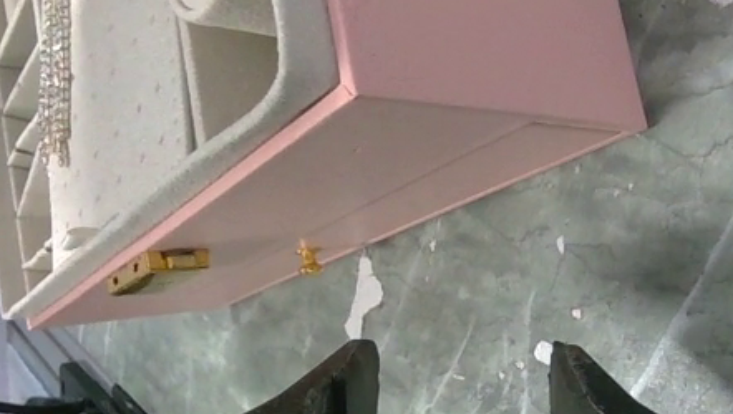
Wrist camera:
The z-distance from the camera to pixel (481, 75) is 0.126 m.
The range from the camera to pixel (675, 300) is 0.148 m.
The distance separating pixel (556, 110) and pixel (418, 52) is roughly 0.034 m.
